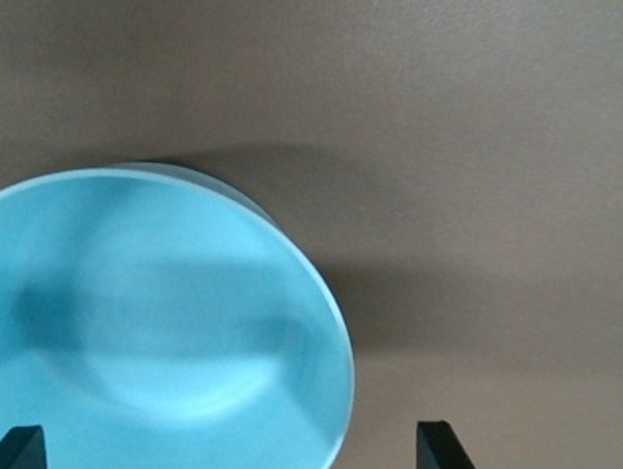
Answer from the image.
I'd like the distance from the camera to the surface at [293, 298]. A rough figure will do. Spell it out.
two hundred two millimetres
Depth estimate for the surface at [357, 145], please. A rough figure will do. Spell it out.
one hundred eighty-eight millimetres
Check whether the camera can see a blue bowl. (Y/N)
Y
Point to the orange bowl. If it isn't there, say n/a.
n/a
